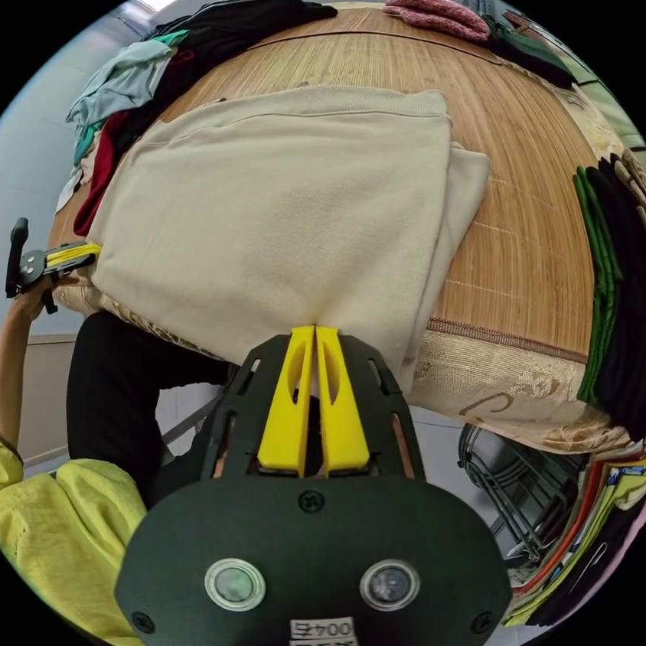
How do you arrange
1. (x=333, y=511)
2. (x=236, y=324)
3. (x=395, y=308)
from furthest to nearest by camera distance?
(x=236, y=324) > (x=395, y=308) > (x=333, y=511)

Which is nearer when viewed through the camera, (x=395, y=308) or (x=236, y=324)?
(x=395, y=308)

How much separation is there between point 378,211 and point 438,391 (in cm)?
19.6

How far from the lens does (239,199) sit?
210mm

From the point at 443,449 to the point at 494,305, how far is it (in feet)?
2.991

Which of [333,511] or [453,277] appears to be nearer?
[333,511]

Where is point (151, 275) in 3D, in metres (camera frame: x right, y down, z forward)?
(-0.229, -0.069, 0.229)

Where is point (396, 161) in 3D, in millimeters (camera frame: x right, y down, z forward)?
(76, -168, 180)

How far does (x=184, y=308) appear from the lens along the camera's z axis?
0.220m

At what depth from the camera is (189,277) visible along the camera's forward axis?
0.697ft

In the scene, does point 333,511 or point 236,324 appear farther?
point 236,324

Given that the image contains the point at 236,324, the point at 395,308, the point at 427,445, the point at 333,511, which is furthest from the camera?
the point at 427,445

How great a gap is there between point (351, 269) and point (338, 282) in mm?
16

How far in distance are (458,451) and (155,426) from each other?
1142mm

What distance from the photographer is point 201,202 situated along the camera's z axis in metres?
0.225

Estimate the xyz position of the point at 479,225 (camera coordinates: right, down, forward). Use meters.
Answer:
(0.181, -0.116, 0.197)

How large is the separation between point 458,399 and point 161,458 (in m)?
0.620

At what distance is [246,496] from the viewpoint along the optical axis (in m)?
0.043

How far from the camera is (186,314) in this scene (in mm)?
221

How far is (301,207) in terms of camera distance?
0.621 feet

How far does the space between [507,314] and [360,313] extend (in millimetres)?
171

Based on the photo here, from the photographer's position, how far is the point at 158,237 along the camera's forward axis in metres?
0.234

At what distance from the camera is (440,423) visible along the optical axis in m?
0.801
